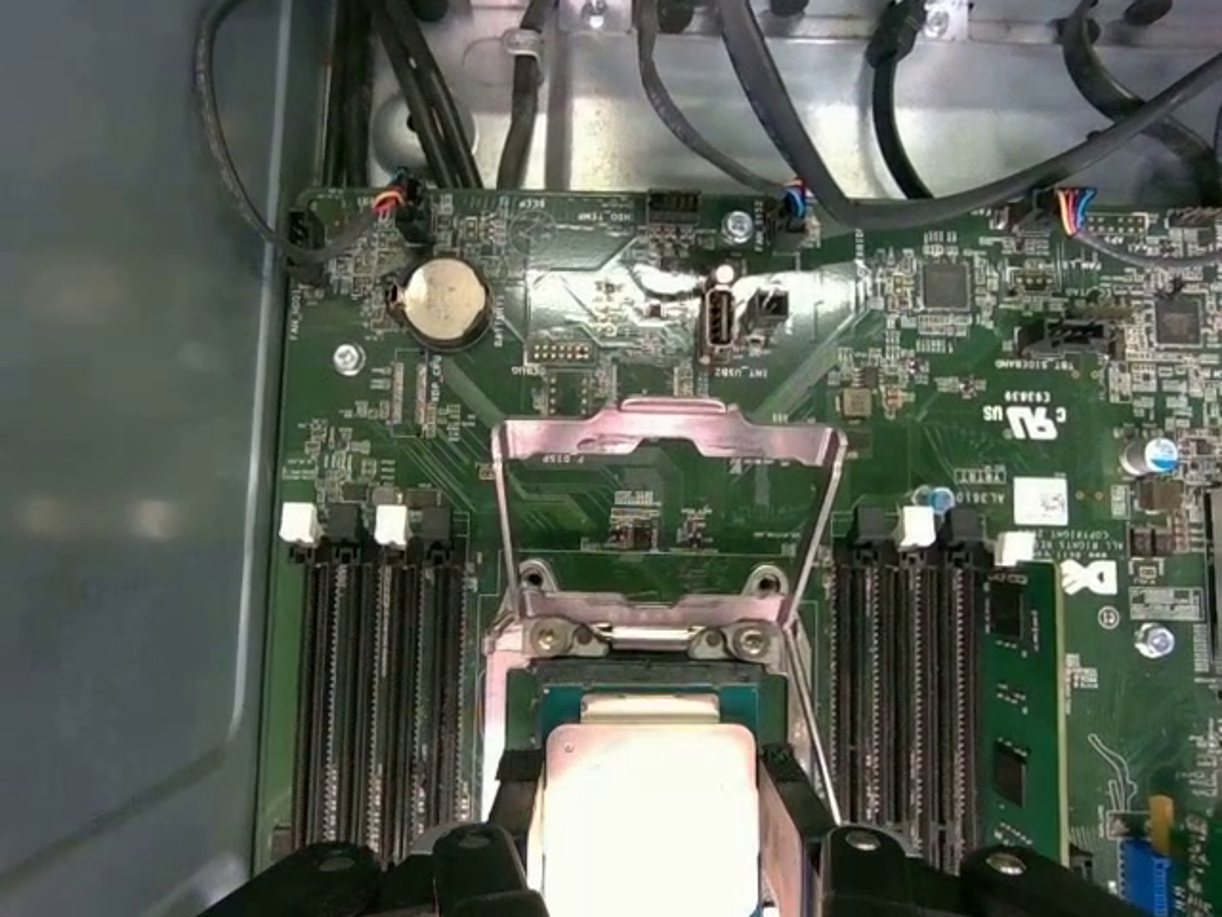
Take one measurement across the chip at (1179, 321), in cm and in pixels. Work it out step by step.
Actual size ≈ 1.2 cm
Edges: (1179, 295), (1179, 344)
Apparent size = 344 - 295 = 49 px
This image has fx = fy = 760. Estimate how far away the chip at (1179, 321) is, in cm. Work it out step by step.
Depth = focal length * actual size / apparent size = 760 * 1.2 / 49 = 18.6 cm
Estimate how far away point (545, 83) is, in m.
0.206
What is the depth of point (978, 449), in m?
0.183
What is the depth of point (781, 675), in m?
0.176
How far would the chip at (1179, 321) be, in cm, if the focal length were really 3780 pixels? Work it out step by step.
Depth = focal length * actual size / apparent size = 3780 * 1.2 / 49 = 92.6 cm
